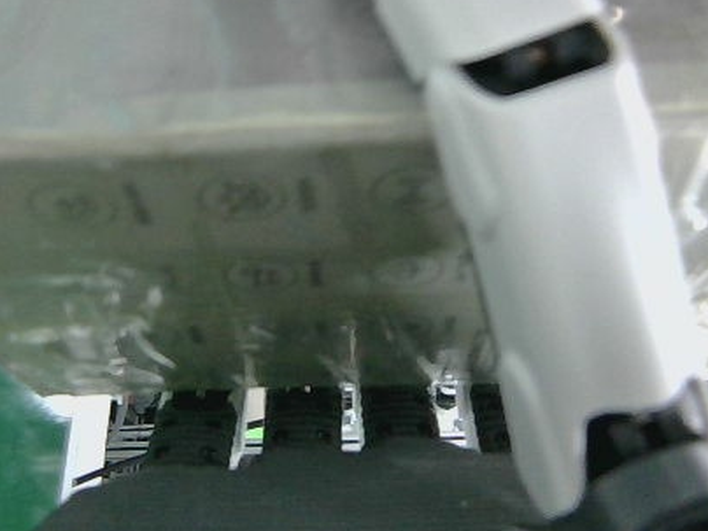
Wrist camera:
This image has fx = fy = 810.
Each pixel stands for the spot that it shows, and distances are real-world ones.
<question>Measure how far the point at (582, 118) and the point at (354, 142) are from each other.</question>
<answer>2.0 cm.</answer>
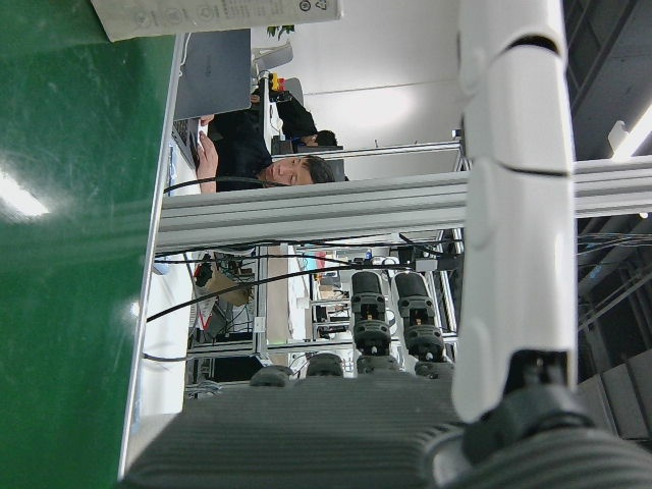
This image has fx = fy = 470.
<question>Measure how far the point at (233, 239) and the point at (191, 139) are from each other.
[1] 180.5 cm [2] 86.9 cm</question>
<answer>2</answer>
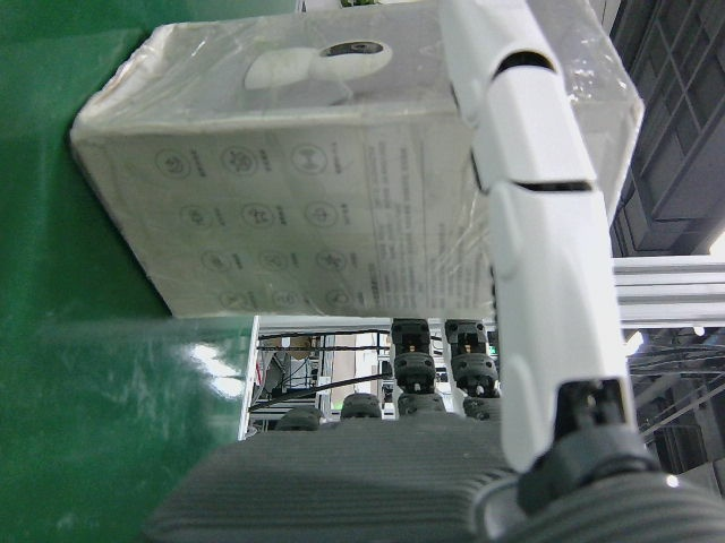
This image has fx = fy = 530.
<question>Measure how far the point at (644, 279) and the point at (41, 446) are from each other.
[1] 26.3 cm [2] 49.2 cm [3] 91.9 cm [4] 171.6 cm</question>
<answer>2</answer>
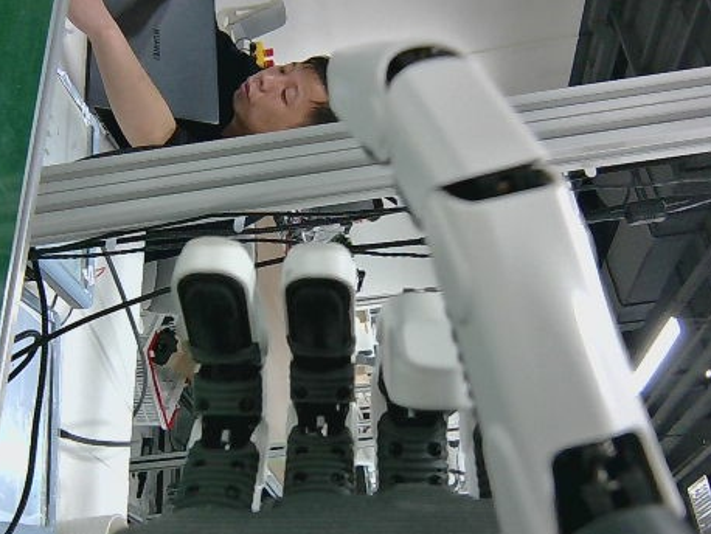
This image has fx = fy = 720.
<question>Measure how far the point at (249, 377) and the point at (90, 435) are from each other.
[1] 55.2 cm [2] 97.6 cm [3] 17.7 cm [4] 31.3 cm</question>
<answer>2</answer>
